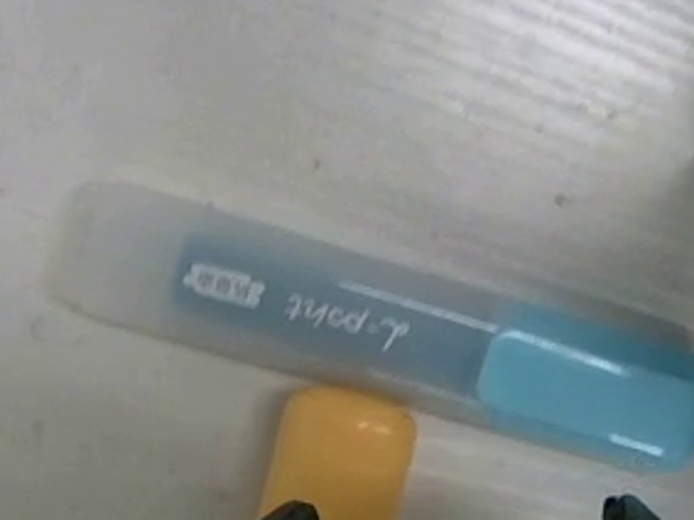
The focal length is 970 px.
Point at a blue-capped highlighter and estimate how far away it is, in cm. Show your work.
Pixel: (182, 271)
Edge pixels: (368, 385), (401, 267)
Span in the image = sqrt((401 - 368)^2 + (385 - 267)^2) = 123 px
Real span: about 2.2 cm
Depth = focal length * real span / span in the image = 970 * 2.2 / 123 = 17.3 cm
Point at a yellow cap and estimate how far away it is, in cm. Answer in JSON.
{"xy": [347, 442], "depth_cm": 16.9}
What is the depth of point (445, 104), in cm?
17.6
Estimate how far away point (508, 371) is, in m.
0.170
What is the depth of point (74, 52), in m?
0.165
